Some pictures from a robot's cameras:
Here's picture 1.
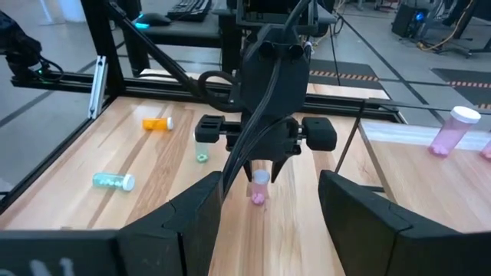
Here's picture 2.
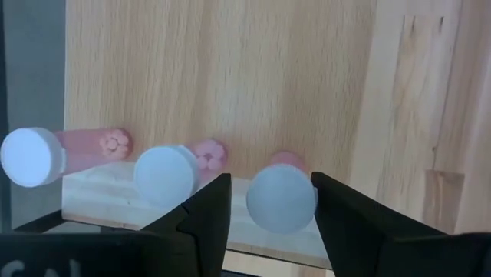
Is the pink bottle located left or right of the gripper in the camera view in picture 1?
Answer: right
